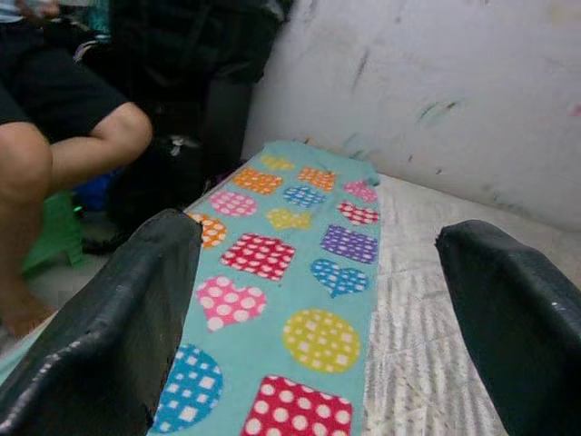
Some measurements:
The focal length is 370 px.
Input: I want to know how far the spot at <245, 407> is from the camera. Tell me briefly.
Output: 46.7 centimeters from the camera.
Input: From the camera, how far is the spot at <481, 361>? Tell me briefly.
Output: Close to 8.5 centimeters.
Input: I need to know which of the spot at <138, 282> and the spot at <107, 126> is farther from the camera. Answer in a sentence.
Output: That would be the spot at <107, 126>.
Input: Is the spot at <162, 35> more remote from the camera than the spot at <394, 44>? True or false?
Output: false
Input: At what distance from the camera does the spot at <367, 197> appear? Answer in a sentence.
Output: It's 112.6 centimeters away.
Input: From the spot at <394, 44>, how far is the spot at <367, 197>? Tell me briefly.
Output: About 53.9 centimeters.
